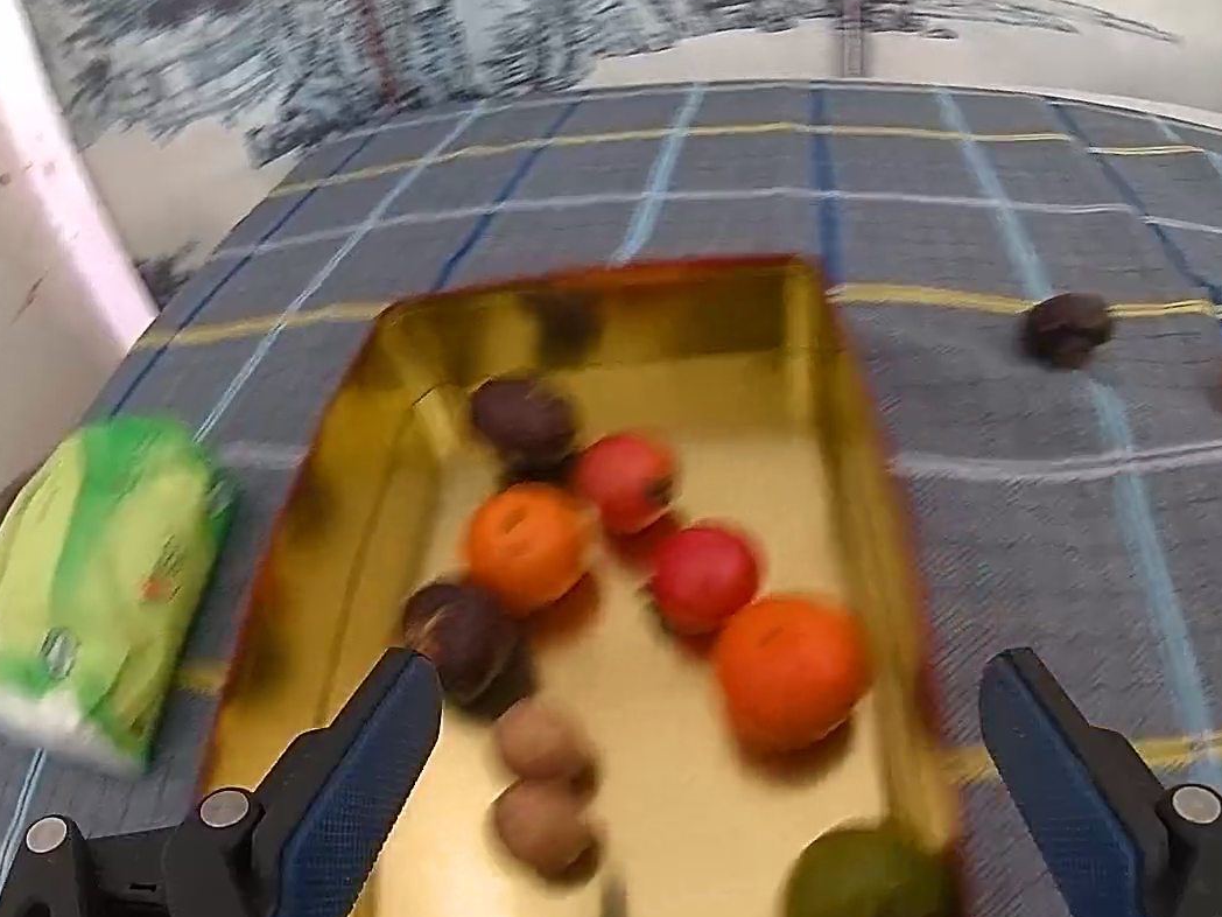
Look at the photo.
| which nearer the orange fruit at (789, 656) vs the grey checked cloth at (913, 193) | the orange fruit |
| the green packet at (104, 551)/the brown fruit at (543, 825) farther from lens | the green packet |
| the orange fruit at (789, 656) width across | 3.5 centimetres |
